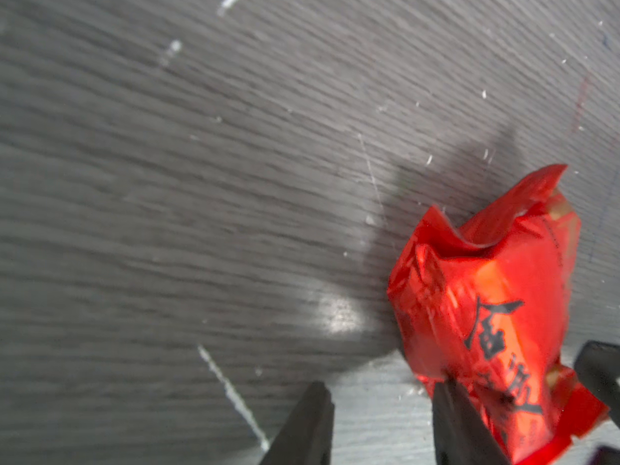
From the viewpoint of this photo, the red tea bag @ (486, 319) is 7.4 cm away.
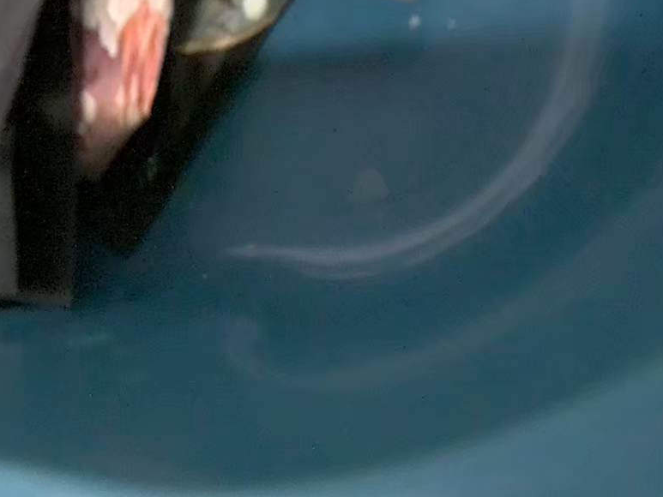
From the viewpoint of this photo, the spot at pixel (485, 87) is 8.6 cm away.
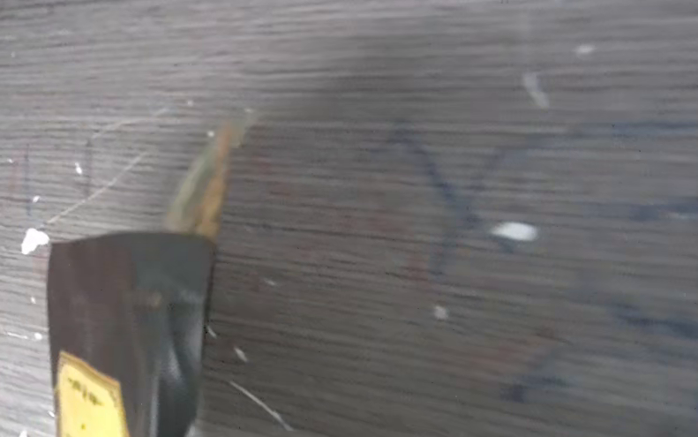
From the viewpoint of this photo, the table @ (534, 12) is 15.9 cm away.
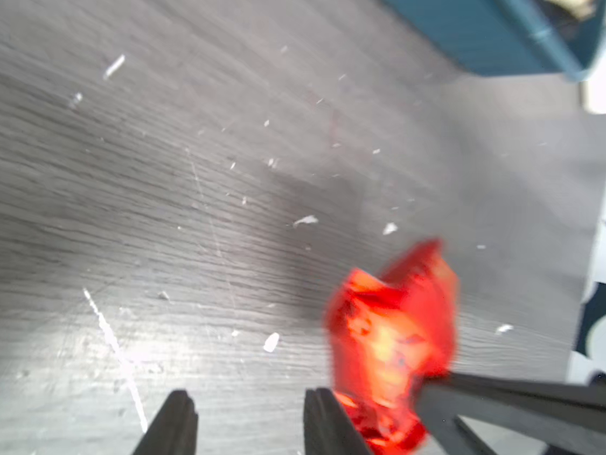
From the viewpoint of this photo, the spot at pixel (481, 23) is 20.2 cm away.
